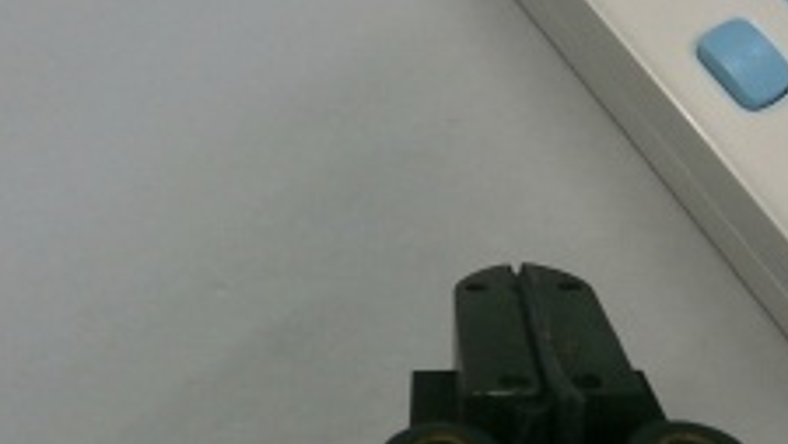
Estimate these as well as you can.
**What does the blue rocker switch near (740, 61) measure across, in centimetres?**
1.2 cm

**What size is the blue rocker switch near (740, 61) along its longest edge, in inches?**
0.7 in

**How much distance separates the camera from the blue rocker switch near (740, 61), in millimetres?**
143 mm

